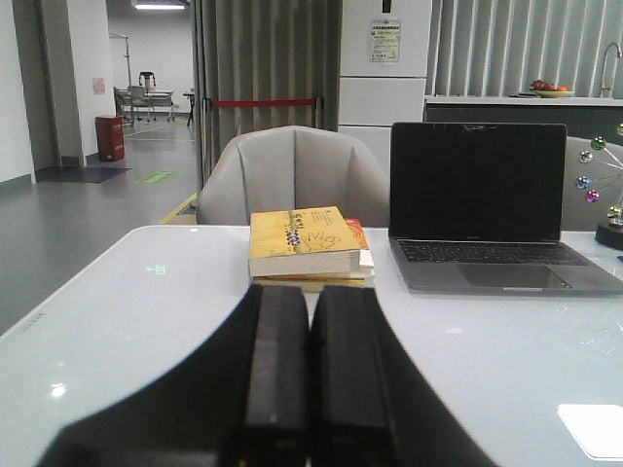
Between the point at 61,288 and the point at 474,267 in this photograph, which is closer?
the point at 61,288

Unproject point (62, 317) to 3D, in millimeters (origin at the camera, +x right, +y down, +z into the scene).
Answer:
(-299, 127, 576)

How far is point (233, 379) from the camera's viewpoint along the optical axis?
0.260 feet

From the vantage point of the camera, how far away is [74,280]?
682 mm

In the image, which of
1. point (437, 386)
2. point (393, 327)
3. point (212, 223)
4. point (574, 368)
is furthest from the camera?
point (212, 223)

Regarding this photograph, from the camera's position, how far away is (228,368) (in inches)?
3.25

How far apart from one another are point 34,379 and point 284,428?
18.88 inches

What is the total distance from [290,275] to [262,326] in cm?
53.2

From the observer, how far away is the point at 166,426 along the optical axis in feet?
0.218

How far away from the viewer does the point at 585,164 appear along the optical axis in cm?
90.9

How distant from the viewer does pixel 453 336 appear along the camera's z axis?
53.7cm

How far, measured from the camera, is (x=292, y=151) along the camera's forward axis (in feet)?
4.051

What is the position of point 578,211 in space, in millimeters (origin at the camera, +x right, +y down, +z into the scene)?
(596, -1, 1077)

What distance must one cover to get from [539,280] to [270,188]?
695 mm

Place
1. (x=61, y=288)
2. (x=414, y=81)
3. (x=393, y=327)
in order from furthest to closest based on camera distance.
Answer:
(x=414, y=81), (x=61, y=288), (x=393, y=327)

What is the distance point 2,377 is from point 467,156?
71.5 cm

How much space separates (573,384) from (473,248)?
352 mm

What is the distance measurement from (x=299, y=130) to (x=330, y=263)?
0.697 meters

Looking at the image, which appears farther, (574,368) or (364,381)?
(574,368)

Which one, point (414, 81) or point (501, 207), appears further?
point (414, 81)

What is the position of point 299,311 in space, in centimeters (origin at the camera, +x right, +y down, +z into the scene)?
(-0.3, 2.2, 10.6)

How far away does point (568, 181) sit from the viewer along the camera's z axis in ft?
3.540

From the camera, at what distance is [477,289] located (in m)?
0.643
